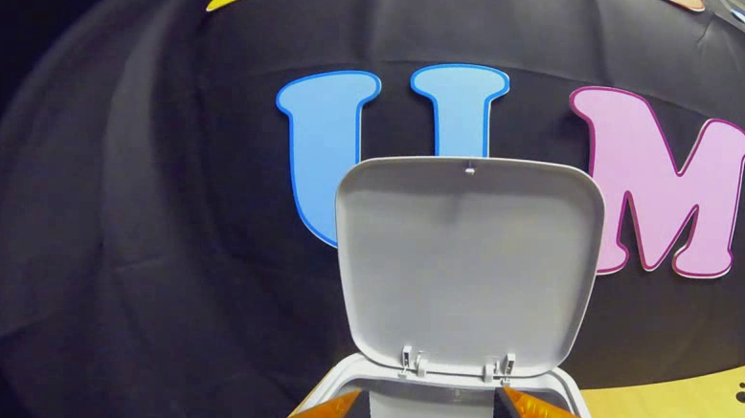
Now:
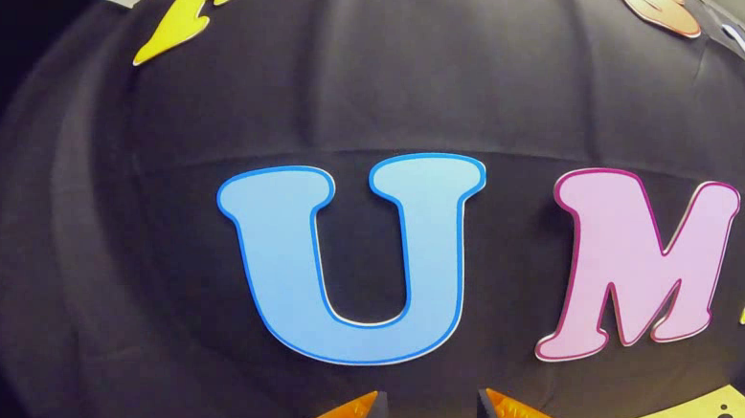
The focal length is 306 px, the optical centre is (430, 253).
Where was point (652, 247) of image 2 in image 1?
[666, 165]
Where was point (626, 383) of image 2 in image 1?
[647, 320]
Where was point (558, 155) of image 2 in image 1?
[573, 77]
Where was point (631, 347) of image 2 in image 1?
[652, 275]
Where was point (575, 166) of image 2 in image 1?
[588, 85]
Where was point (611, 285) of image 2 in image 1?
[628, 194]
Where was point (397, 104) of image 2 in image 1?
[438, 31]
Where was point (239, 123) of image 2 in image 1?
[304, 43]
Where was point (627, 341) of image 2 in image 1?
[648, 266]
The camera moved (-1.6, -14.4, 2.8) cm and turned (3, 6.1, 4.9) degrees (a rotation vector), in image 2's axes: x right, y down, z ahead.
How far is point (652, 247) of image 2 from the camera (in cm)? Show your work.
In image 1: (666, 165)
Lens distortion: too large to triangulate
Depth by eye ≈ 34.1 cm
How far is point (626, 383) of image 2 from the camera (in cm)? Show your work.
In image 1: (647, 320)
Lens distortion: too large to triangulate
Depth by eye ≈ 42.6 cm
